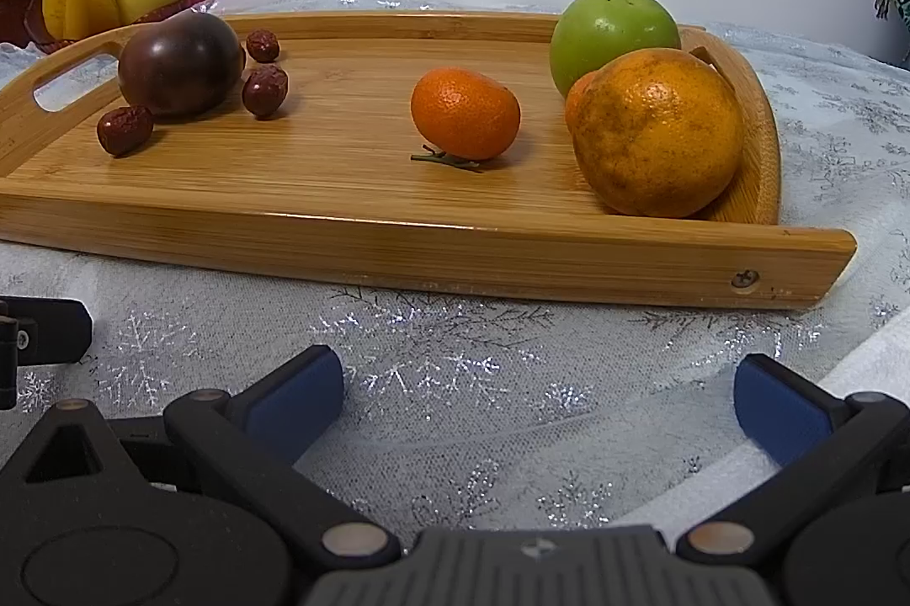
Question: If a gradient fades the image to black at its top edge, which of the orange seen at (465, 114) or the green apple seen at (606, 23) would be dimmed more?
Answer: the green apple

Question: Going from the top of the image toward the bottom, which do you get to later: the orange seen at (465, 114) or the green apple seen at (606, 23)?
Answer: the orange

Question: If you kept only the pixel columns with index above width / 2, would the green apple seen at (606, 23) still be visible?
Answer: yes

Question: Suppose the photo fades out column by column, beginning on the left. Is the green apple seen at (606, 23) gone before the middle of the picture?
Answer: no

